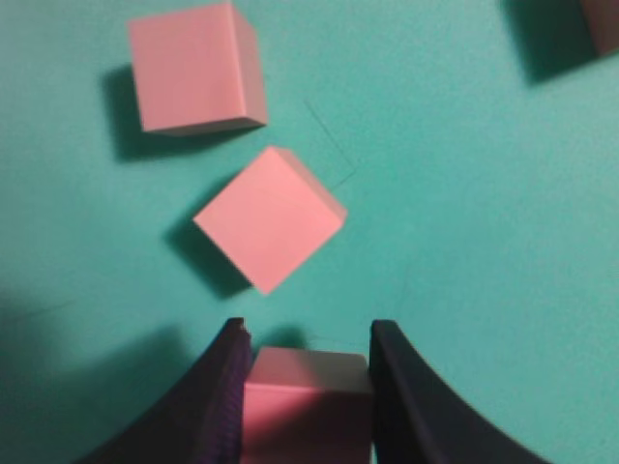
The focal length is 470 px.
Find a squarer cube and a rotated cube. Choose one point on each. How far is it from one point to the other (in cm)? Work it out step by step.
Squarer cube: pixel (197, 68), depth ≈ 12.7 cm
Rotated cube: pixel (270, 218), depth ≈ 12.8 cm
Gap across the image ≈ 4.5 cm
Depth gap = 12.8 − 12.7 = 0.1 cm
Distance = √(gap across the image² + depth gap²) = √(4.5² + 0.1²) = 4.5 cm
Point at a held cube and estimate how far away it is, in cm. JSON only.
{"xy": [307, 403], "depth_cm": 9.7}
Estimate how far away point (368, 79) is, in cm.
15.2
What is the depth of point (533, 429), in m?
0.157
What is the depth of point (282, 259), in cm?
12.9
